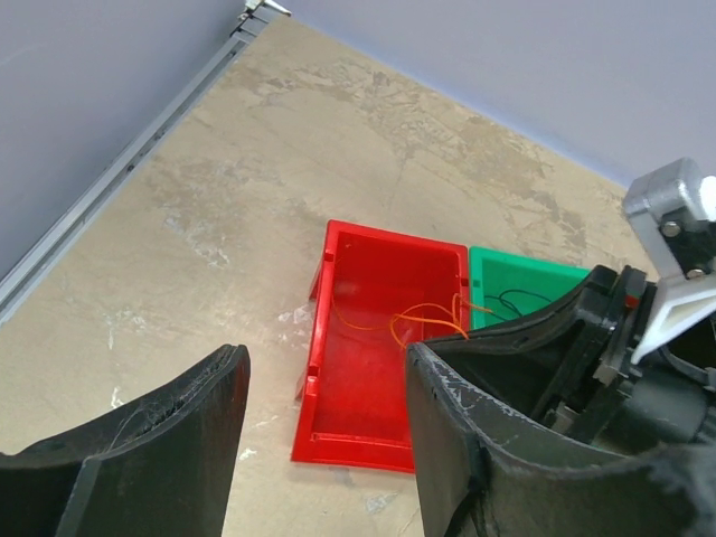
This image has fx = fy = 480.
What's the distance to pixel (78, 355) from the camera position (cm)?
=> around 37 centimeters
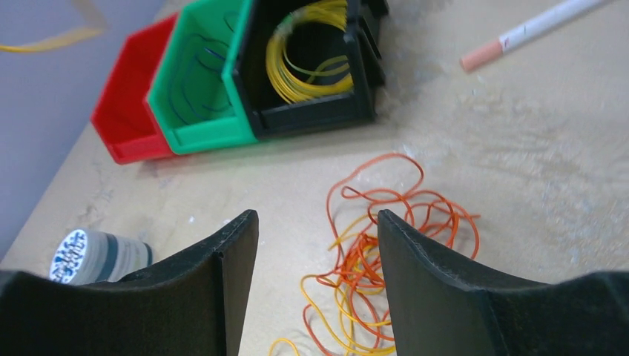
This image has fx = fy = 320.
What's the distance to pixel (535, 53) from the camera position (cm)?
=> around 25 centimeters
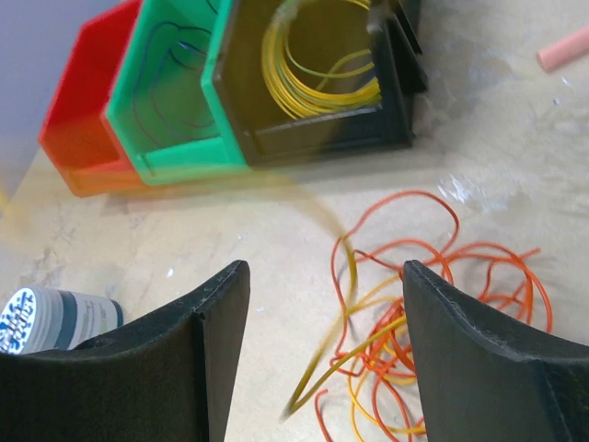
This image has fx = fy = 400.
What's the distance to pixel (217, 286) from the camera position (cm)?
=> around 12 centimeters
